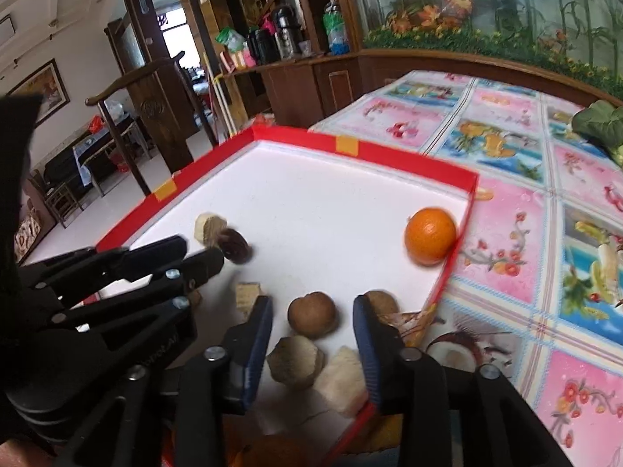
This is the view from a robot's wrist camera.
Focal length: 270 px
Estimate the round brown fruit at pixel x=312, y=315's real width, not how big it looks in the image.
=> 2.5 centimetres
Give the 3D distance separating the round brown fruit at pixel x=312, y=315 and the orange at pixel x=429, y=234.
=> 7.8 centimetres
